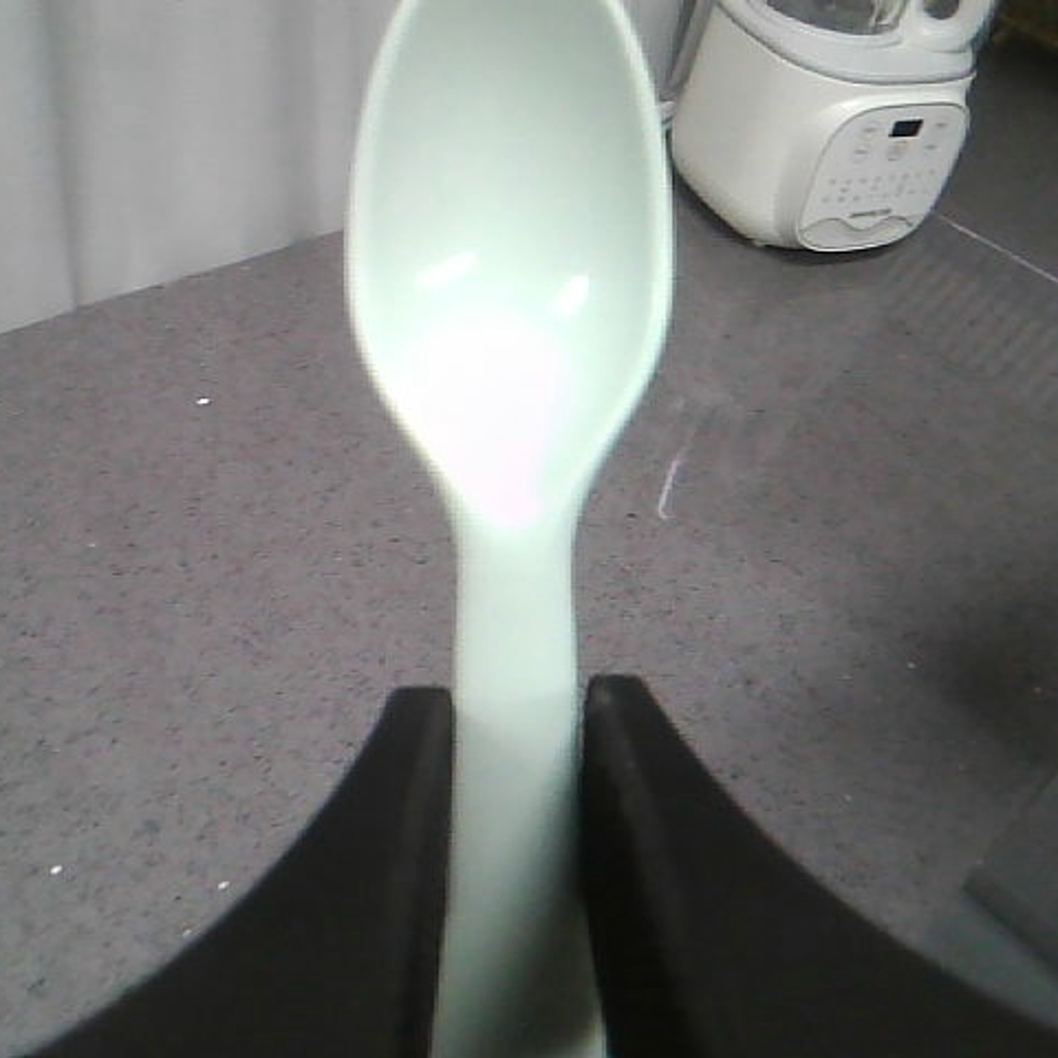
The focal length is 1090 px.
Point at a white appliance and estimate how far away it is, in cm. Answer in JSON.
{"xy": [823, 109], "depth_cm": 83.7}
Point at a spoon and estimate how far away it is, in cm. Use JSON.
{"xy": [508, 252], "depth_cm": 16.7}
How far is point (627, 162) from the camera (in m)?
0.16
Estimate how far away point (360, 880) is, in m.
0.08
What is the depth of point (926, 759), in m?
0.59
